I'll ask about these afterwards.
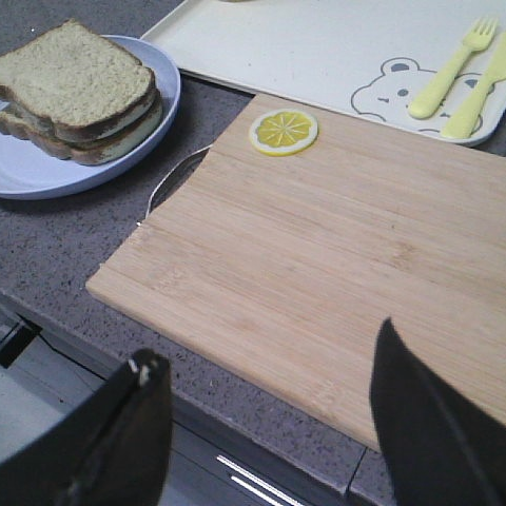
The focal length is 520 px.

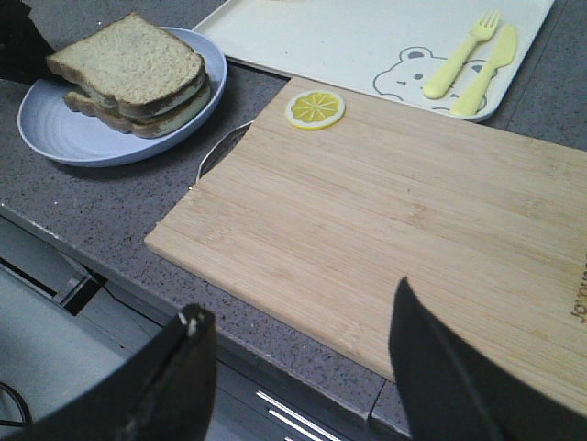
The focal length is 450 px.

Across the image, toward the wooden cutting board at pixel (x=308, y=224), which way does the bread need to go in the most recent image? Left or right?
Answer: right
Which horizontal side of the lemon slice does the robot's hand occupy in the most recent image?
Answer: left
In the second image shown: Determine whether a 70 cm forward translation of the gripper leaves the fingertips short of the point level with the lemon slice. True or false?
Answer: False.
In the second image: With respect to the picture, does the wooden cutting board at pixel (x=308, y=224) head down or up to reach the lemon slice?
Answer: up
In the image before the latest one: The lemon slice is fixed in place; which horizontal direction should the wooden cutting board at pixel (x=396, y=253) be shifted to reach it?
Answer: left
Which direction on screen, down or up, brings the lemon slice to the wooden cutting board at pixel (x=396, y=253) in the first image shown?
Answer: down
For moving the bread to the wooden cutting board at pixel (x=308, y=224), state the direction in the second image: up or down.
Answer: down
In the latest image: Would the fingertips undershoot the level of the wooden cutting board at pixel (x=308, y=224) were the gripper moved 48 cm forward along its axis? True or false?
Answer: False.
